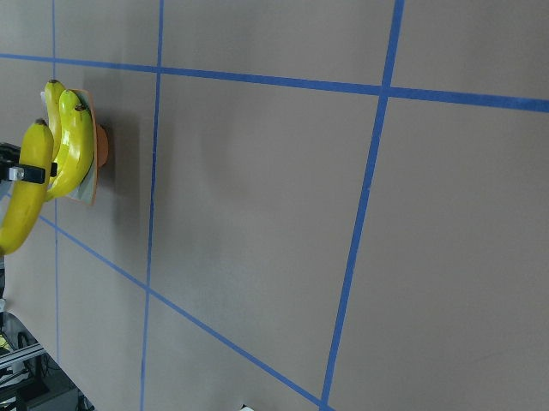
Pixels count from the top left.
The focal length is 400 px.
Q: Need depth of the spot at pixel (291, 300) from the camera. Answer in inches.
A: 20.9 in from the camera.
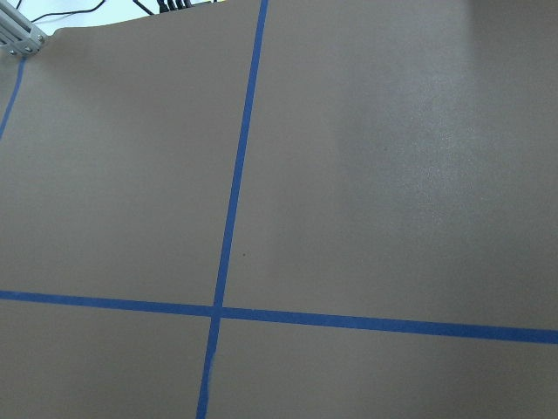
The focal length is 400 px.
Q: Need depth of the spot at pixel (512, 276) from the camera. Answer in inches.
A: 12.7 in from the camera.
